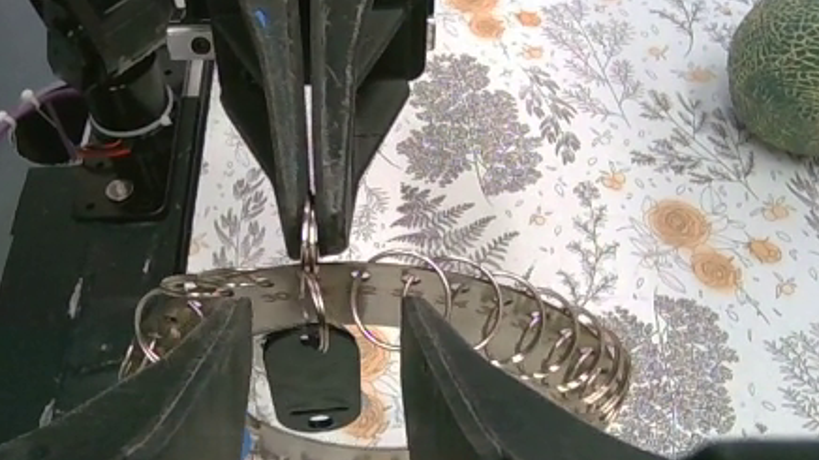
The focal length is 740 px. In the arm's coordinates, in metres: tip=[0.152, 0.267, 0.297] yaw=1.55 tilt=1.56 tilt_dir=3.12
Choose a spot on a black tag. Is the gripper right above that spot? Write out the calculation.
Black tag: at (312, 380)
Spot straight below the gripper: (330, 374)
Gap right in the picture: about -0.005 m
Gap up in the picture: about 0.001 m
Picture right, in the arm's axes = (cos(yaw), sin(yaw)) = (cos(1.55), sin(1.55)) = (0.021, 1.000)
Picture up, in the arm's axes = (-sin(yaw), cos(yaw)) = (-1.000, 0.021)
Move = gap right * picture right + gap up * picture up = -0.005 * (0.021, 1.000) + 0.001 * (-1.000, 0.021) = (-0.001, -0.005) m
Target = tip + move = (0.152, 0.267) + (-0.001, -0.005) = (0.151, 0.262) m
Length of the move = sqrt((-0.001)^2 + (-0.005)^2) = 0.005 m
Lined up (within 0.02 m)? 0.005 < 0.02, so yes
